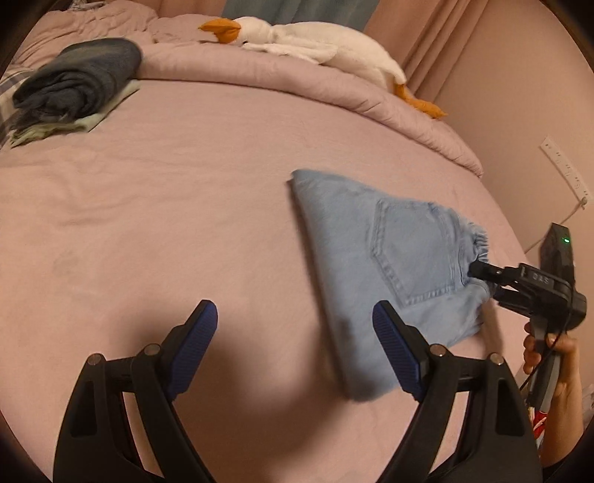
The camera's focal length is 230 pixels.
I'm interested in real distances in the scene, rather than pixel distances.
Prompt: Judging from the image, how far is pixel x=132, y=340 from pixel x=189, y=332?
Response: ~7.0 centimetres

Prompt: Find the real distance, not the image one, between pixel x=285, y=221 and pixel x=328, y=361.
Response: ~12.1 centimetres

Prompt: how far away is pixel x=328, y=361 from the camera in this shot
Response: ~14.1 centimetres

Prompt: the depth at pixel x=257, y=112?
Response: ~32.1 centimetres

